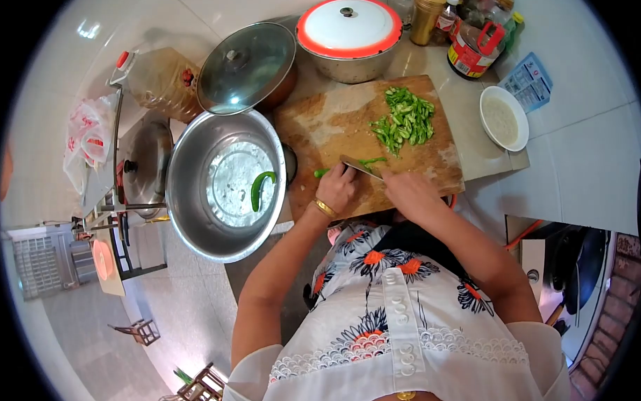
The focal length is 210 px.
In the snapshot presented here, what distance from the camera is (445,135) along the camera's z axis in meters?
0.40

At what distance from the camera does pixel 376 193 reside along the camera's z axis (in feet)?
1.44

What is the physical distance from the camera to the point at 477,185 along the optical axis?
70.5 centimetres

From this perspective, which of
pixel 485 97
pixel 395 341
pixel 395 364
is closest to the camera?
pixel 395 364

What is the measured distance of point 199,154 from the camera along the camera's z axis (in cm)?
49.3

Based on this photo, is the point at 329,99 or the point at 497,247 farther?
the point at 329,99

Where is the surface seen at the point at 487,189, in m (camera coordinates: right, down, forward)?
(0.634, -0.048, 0.631)

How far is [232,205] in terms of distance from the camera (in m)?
0.51

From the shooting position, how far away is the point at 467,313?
6.82 inches

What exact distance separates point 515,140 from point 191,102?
828mm

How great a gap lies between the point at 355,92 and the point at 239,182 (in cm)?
35.1

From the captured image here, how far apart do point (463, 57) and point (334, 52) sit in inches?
12.32

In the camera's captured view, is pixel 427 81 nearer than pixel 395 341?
No

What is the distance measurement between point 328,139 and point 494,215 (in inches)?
26.34

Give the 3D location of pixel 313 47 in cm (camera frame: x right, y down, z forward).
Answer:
(-1.6, -30.2, 34.6)

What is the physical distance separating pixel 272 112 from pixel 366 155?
24.5 cm

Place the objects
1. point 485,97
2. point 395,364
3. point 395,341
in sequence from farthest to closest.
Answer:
point 485,97 → point 395,341 → point 395,364

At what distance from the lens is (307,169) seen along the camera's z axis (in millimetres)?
467

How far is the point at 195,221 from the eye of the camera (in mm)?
482

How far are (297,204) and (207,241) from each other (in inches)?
9.76

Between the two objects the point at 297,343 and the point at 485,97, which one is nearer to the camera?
the point at 297,343

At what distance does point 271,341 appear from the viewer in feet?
0.80

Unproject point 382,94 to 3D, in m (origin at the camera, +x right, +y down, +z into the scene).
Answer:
(0.138, -0.243, 0.432)
